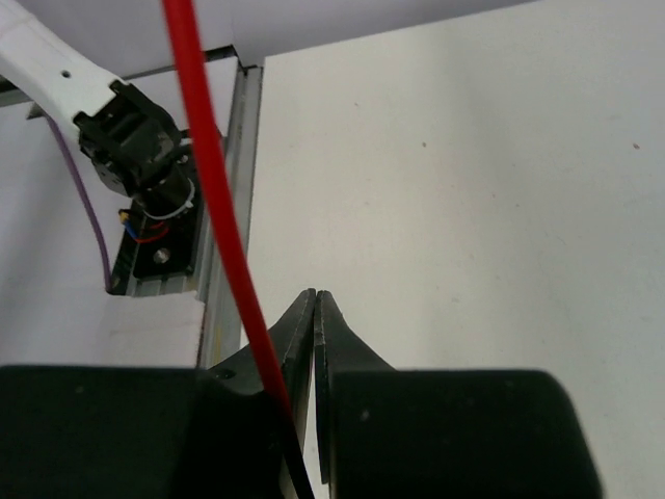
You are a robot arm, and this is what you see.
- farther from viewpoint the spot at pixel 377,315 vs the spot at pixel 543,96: The spot at pixel 543,96
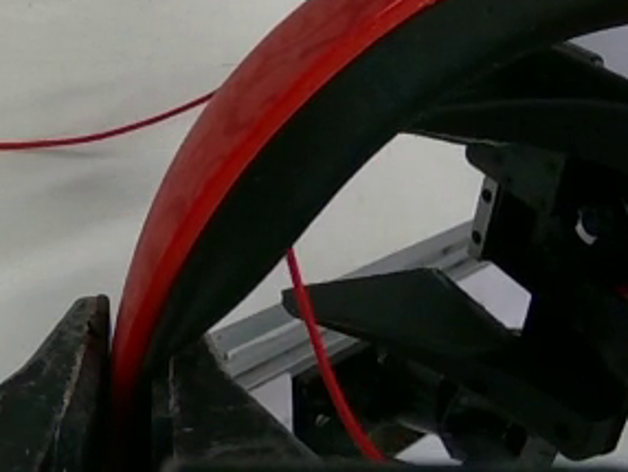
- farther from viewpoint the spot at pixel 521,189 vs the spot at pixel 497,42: The spot at pixel 521,189
